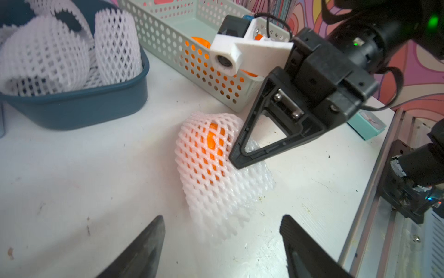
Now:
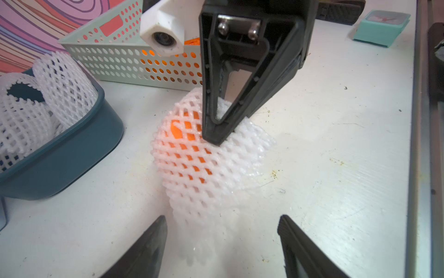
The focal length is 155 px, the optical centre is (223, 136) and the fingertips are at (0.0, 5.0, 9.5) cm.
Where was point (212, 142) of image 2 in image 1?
[234, 165]
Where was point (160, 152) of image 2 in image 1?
[190, 150]
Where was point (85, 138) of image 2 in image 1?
[118, 97]
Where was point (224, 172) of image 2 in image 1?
[236, 190]
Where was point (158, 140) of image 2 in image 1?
[191, 138]
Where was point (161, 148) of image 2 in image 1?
[193, 148]
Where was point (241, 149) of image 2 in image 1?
[253, 180]
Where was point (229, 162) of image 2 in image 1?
[241, 185]
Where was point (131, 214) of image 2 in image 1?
[135, 180]
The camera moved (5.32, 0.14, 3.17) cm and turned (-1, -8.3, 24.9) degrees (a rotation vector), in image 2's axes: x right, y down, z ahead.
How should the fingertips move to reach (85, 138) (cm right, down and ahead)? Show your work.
Match in image 1: (118, 97)
Lens distortion: small
Without the rotation = (118, 97) rotated by (1, 8.3, -24.9) degrees = (141, 137)
Shift in x = 141 - 85 = 56 px
Pixels from centre = 141 - 223 = -82 px
Depth = (focal length × move right - pixels from centre × move ahead) / shift = (155 × 5.32 - (-82) × 3.17) / 56 = (824.6 - (-259.94)) / 56 = 1084.54 / 56 = 19.4 cm
Right of the camera = (x - centre x) × depth / focal length = (85 - 223) × 19.4 / 155 = -17.3 cm
Down from the camera = (y - centre y) × depth / focal length = (138 - 136) × 19.4 / 155 = 0.3 cm
Offset = (right, down, depth) - fingertips = (-17.3, 0.3, 19.4) - (0.0, 5.0, 9.5) = (-17.3, -4.7, 9.9) cm
Between the fingers? no
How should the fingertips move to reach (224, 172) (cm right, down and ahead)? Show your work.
Match in image 1: (236, 190)
Lens distortion: small
Without the rotation = (236, 190) rotated by (1, 8.3, -24.9) degrees = (280, 173)
Shift in x = 280 - 224 = 56 px
Pixels from centre = 280 - 223 = 57 px
Depth = (focal length × move right - pixels from centre × move ahead) / shift = (155 × 5.32 - 57 × 3.17) / 56 = (824.6 - 180.69) / 56 = 643.91 / 56 = 11.5 cm
Right of the camera ≈ 0.1 cm
Down from the camera ≈ 2.5 cm
Offset = (right, down, depth) - fingertips = (0.1, 2.5, 11.5) - (0.0, 5.0, 9.5) = (0.1, -2.5, 2.0) cm
Between the fingers? no
